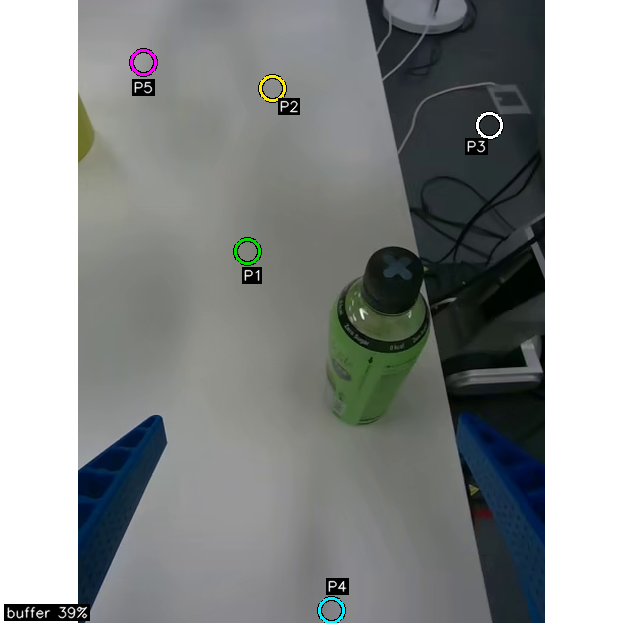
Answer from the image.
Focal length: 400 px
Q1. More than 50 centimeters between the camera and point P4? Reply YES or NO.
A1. NO

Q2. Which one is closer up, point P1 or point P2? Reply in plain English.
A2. Should be point P1.

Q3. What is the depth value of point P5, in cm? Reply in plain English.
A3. 67.5 centimeters, roughly.

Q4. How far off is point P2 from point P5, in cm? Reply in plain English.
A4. 23.4 centimeters or so.

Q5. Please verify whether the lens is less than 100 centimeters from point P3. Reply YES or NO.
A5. NO

